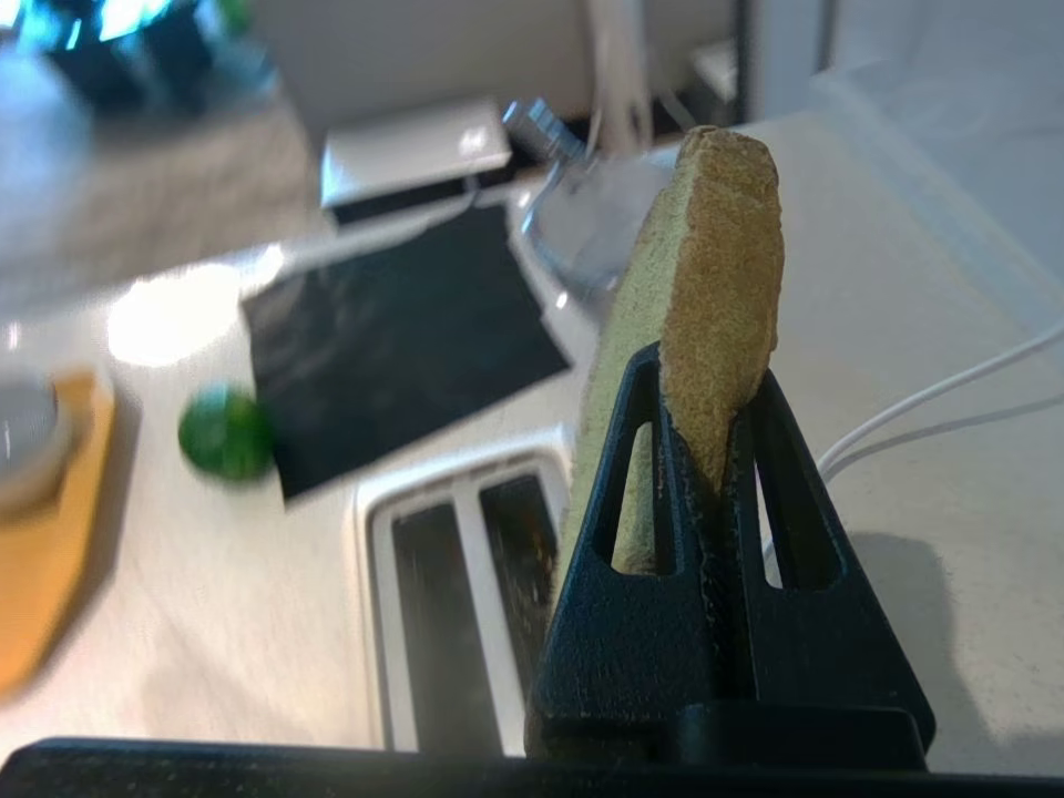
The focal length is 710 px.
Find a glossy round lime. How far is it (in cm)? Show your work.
Location: (226, 433)
Edge pixels: (225, 386), (225, 479)
Size in the image = 479 − 386 = 93 px
Physical size ≈ 7.4 cm
Depth = focal length × physical size ÷ size in the image = 710 × 7.4 ÷ 93 = 56.5 cm
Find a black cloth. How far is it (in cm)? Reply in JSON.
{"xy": [398, 336], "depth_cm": 66.3}
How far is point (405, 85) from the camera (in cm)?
209.3
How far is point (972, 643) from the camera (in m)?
0.44
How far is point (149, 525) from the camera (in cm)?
55.5
